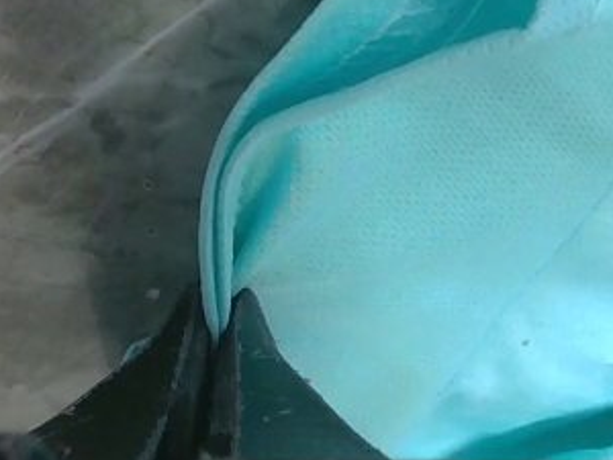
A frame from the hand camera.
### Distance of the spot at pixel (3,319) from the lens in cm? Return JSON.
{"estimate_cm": 15.1}

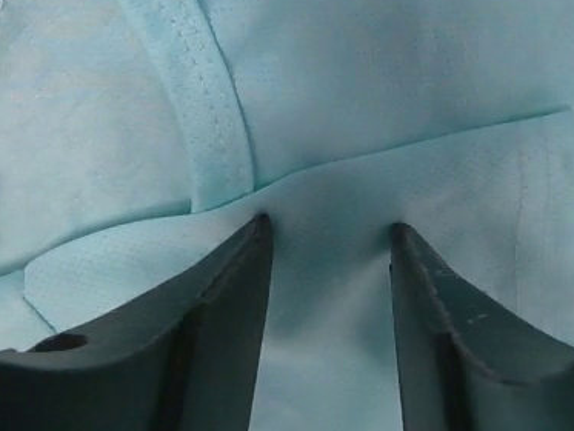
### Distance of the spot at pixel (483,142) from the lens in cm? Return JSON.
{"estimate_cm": 14.2}

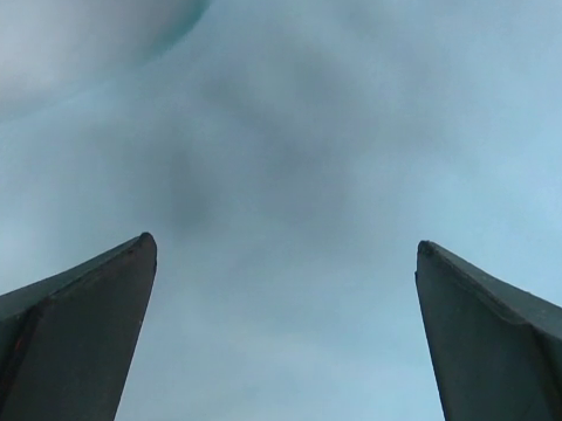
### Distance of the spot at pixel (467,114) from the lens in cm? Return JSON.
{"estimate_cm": 22.4}

